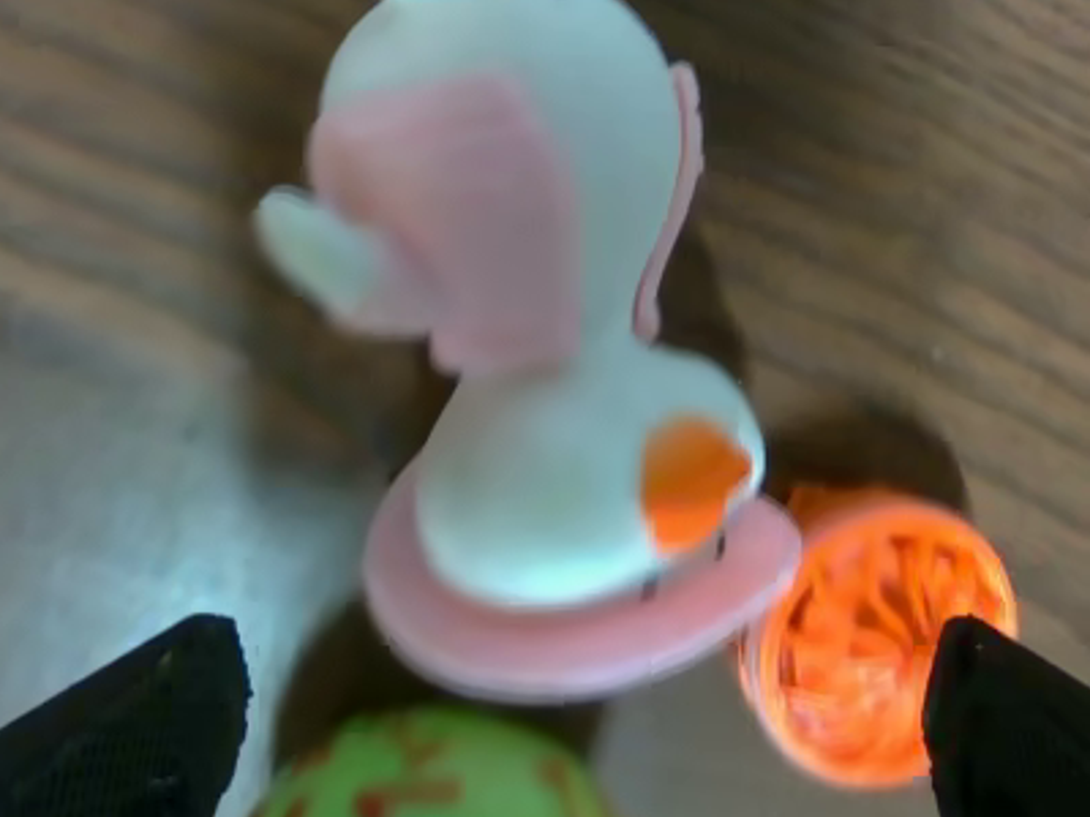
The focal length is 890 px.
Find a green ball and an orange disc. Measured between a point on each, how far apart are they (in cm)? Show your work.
Green ball: at (418, 782), depth ≈ 13.2 cm
Orange disc: at (876, 638), depth ≈ 15.2 cm
Offset across the image ≈ 7.7 cm
Depth offset = 15.2 - 13.2 = 2.0 cm
Distance = √(offset across the image² + depth offset²) = √(7.7² + 2.0²) = 8.0 cm
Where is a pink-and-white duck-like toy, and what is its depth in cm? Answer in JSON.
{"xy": [508, 407], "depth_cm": 12.0}
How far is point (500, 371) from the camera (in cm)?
12.0
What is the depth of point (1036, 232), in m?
0.18
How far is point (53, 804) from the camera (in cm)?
6.7
